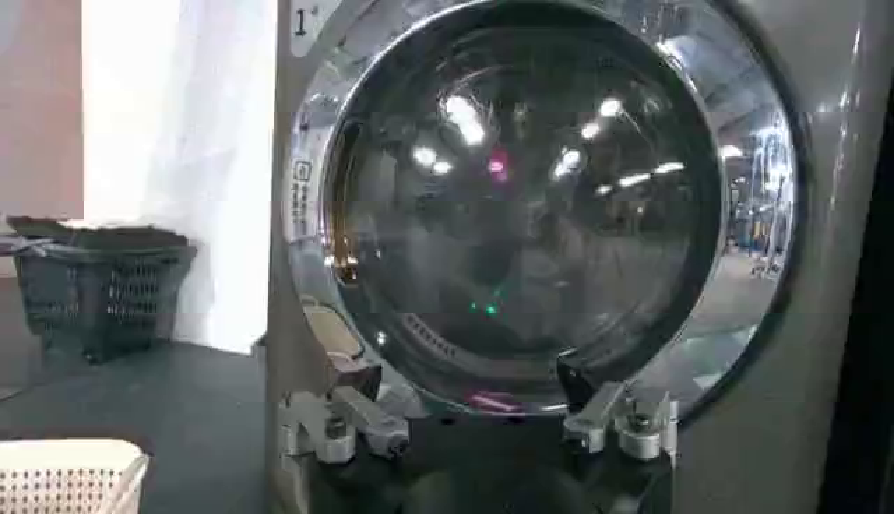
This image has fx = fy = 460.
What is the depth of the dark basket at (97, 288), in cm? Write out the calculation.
Real size: about 44.2 cm
Edges: (94, 362), (104, 227)
Size in the image = sqrt((104 - 94)^2 + (362 - 227)^2) = 135 px
Depth = focal length * real size / size in the image = 460 * 44.2 / 135 = 150.6 cm
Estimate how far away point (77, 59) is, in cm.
186.0
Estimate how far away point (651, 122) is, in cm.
49.2
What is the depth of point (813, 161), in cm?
44.7
